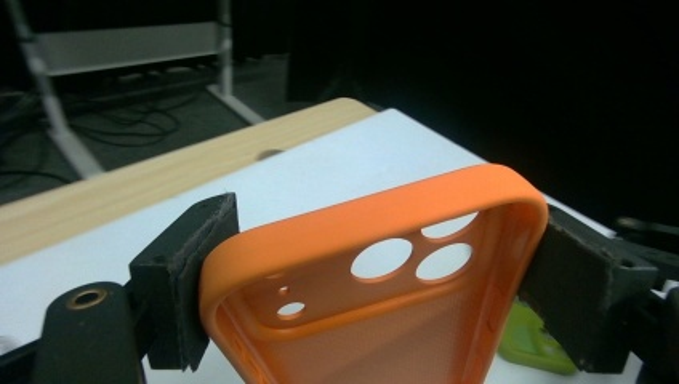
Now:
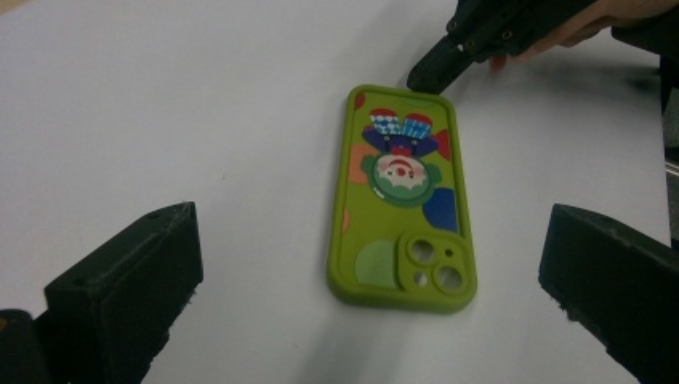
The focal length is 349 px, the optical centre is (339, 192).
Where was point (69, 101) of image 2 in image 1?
hidden
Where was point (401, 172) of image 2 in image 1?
out of view
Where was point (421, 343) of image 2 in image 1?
out of view
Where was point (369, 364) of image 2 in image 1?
out of view
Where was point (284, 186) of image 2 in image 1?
out of view
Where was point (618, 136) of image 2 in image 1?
out of view
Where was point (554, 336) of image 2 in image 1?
out of view
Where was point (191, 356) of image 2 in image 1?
out of view
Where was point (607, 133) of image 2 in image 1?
out of view
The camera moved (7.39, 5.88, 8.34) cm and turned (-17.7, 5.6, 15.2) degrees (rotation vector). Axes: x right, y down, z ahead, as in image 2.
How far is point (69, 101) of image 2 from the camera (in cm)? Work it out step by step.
Match in image 1: hidden, so can't triangulate
Estimated depth ≈ 22.7 cm
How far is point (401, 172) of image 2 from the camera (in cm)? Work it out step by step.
Match in image 1: out of view, so can't triangulate
Estimated depth ≈ 20.3 cm
